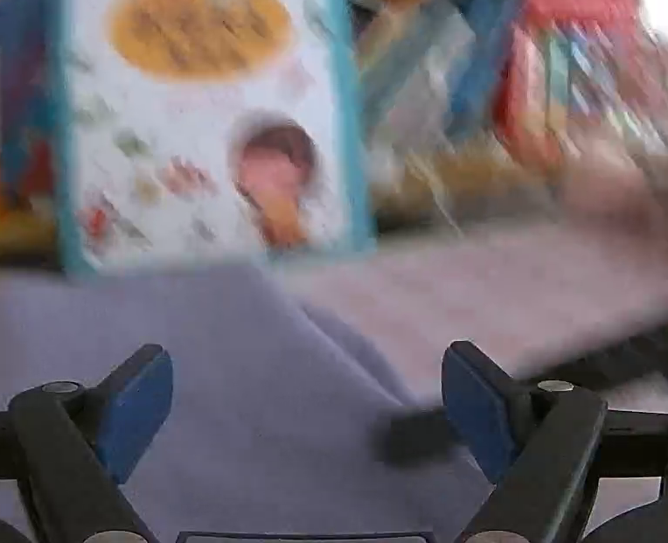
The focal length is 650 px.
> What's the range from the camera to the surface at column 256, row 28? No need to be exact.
48 centimeters
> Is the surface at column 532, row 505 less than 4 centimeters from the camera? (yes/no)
no
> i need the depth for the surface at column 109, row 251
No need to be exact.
45 centimeters
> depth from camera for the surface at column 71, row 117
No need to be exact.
44 centimeters
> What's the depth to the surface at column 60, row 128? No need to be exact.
44 centimeters
